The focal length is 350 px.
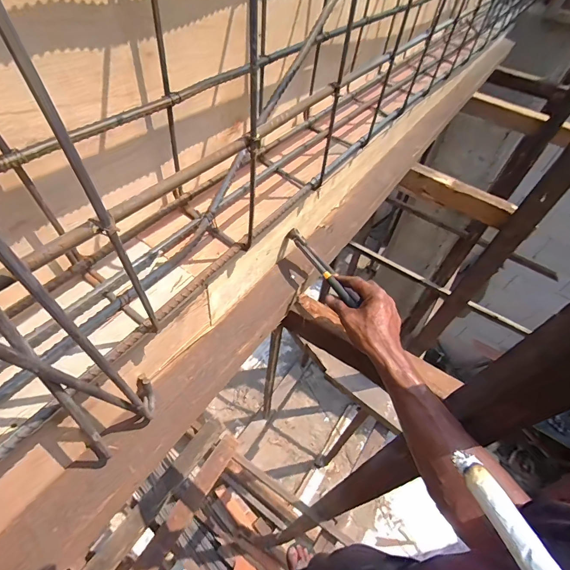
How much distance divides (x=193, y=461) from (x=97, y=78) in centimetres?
127.5

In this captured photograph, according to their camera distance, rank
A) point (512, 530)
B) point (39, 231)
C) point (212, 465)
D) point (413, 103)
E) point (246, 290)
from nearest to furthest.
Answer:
point (512, 530), point (39, 231), point (246, 290), point (413, 103), point (212, 465)

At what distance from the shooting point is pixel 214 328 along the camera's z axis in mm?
532

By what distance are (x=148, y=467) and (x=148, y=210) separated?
1.124 feet

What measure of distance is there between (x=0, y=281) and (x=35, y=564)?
0.328m

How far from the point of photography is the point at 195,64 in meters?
0.432

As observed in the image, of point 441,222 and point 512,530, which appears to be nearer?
point 512,530

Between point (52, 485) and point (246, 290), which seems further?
point (246, 290)

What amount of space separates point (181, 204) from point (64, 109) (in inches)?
7.43

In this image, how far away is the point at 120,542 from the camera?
1120mm

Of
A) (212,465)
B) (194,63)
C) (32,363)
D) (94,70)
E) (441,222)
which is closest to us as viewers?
(32,363)

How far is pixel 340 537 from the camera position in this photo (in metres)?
1.253

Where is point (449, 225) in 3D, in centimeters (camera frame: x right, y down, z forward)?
(110.4, -39.9, 231.5)

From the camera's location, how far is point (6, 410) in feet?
1.078

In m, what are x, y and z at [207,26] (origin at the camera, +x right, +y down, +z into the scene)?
(-0.097, -0.327, 0.426)

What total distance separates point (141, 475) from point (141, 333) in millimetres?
182

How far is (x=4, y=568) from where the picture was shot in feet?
1.166

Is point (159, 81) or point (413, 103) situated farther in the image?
point (413, 103)

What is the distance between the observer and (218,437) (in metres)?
1.375

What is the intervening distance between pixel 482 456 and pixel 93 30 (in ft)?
2.045

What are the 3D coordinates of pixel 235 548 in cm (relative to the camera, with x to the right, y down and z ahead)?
(-33.7, 177.1, 239.5)

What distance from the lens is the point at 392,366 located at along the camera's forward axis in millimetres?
462

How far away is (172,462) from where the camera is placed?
1.266 meters
